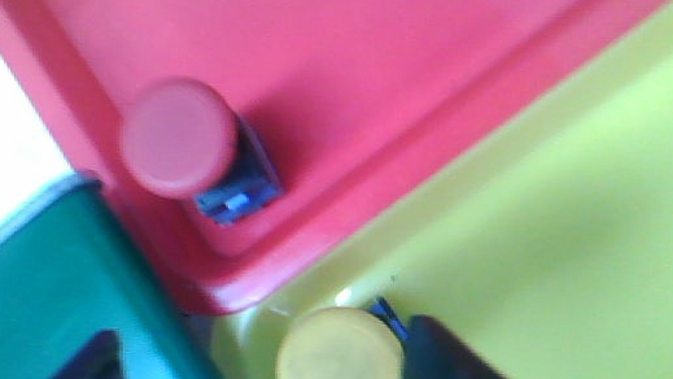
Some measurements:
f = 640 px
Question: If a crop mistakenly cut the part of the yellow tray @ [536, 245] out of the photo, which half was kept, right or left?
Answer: left

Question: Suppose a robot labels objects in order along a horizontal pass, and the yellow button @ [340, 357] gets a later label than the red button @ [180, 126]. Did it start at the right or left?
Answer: left

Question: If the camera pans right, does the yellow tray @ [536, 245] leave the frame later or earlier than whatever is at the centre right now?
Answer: later

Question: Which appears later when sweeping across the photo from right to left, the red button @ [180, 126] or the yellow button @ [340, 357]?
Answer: the red button

